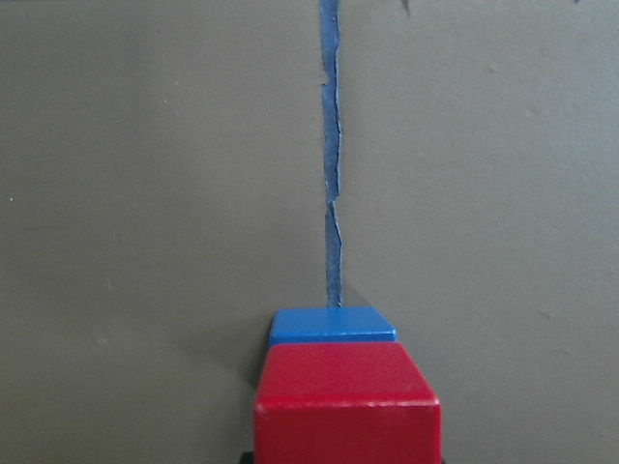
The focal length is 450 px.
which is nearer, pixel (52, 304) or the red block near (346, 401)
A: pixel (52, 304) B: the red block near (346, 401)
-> B: the red block near (346, 401)
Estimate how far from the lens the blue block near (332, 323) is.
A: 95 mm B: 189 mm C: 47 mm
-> B: 189 mm
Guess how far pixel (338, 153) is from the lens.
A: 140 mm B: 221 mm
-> B: 221 mm
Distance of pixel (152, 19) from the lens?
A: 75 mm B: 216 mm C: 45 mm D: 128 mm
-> B: 216 mm
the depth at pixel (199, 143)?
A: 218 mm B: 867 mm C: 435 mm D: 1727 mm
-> A: 218 mm
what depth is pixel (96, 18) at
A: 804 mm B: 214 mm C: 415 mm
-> B: 214 mm
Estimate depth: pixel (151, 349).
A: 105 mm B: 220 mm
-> B: 220 mm
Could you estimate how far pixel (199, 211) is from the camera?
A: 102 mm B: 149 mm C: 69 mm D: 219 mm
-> D: 219 mm
